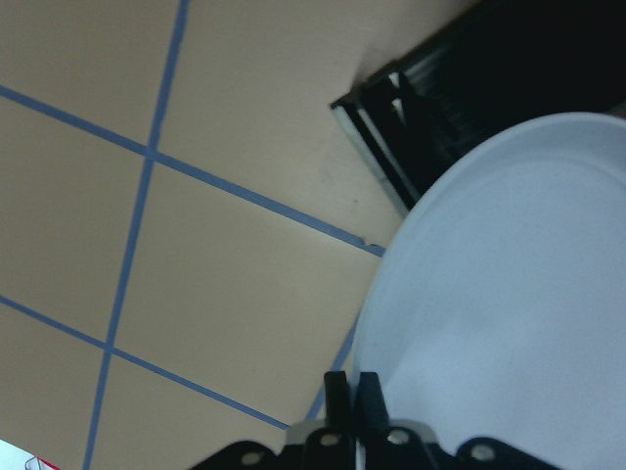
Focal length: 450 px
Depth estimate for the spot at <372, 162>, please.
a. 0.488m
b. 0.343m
b.
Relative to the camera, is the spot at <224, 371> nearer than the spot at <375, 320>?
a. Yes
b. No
b.
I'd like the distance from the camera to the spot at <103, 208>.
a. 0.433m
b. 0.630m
a.
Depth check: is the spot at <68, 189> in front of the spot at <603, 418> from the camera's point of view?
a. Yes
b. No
b.
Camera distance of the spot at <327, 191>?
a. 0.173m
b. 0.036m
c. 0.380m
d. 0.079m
c.
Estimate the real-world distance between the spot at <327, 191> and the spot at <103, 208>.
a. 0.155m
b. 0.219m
b.
